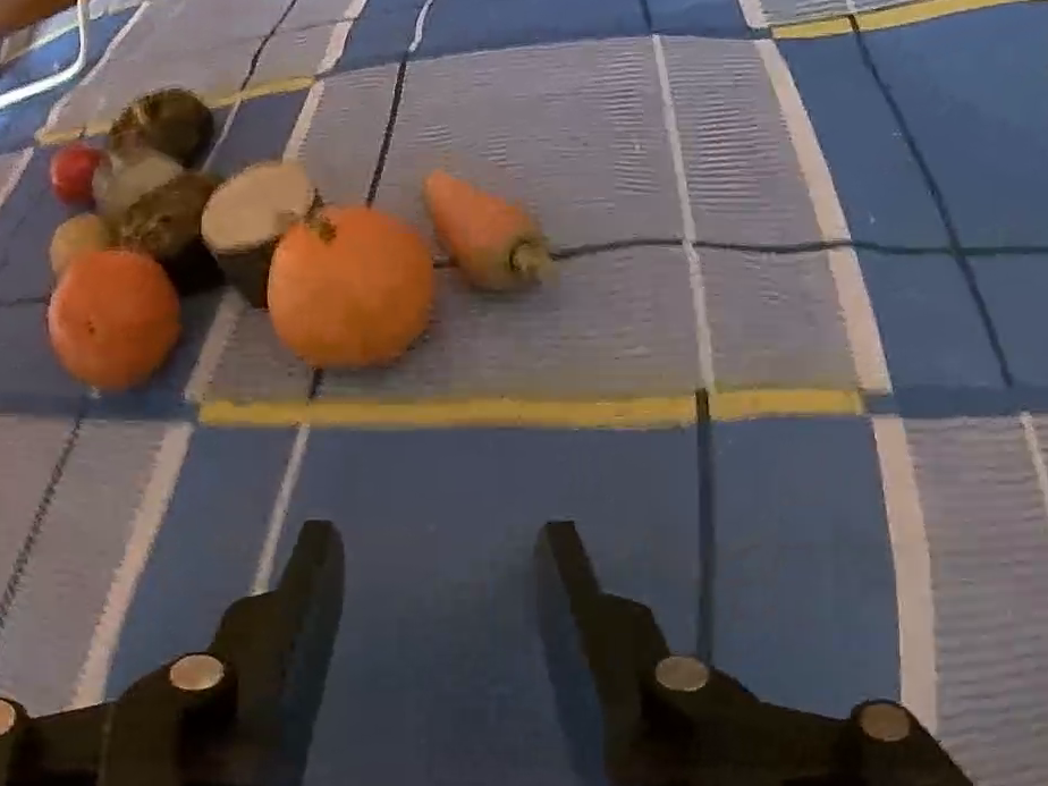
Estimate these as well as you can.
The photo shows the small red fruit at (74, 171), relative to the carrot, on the left.
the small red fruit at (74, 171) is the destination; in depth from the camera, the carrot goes farther
